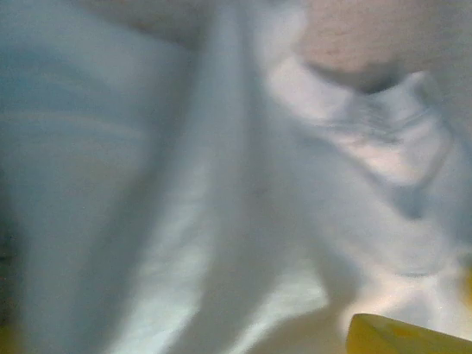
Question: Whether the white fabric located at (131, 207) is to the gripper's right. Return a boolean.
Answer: False

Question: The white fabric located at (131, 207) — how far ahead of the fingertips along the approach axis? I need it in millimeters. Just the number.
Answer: 15

